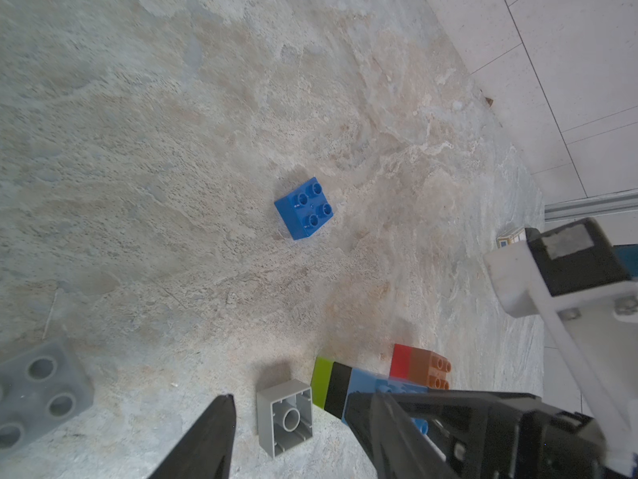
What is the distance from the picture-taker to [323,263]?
0.22 metres

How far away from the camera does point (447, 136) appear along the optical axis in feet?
1.27

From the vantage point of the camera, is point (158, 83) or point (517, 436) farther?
point (158, 83)

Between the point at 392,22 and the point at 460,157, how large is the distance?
191 mm

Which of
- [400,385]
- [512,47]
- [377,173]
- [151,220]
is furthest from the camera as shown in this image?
[512,47]

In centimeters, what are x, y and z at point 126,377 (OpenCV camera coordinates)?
(-9.6, 6.5, 12.6)

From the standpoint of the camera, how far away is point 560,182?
65.3 cm

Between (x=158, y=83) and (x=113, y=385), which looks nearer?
(x=113, y=385)

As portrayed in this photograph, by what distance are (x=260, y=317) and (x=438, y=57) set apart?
16.29 inches

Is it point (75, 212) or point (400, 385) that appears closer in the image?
point (75, 212)

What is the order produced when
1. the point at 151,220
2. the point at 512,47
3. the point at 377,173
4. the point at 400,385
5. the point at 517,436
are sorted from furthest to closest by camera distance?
the point at 512,47 → the point at 377,173 → the point at 400,385 → the point at 151,220 → the point at 517,436

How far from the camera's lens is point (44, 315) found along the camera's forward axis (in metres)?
0.11

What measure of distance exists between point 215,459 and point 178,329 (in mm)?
88

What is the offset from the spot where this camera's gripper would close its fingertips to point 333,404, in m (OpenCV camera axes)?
(0.015, 0.052, 0.088)

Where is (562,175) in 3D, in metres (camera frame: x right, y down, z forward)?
(0.540, -0.131, 0.633)

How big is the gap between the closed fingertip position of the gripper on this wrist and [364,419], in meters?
0.09

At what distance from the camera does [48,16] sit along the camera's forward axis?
0.12m

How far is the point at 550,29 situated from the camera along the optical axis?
16.06 inches

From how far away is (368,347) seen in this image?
23.8cm

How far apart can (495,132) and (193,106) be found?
539 millimetres

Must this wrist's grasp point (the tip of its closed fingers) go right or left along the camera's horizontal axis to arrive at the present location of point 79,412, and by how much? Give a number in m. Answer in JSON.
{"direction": "left", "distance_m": 0.095}

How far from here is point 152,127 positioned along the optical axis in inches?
5.78

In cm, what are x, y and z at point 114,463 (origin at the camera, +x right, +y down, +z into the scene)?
(-9.8, 10.1, 11.8)

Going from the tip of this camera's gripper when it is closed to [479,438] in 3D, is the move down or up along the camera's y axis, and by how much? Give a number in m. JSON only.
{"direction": "down", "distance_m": 0.028}

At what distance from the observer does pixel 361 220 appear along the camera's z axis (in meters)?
0.25

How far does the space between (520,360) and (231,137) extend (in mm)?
568
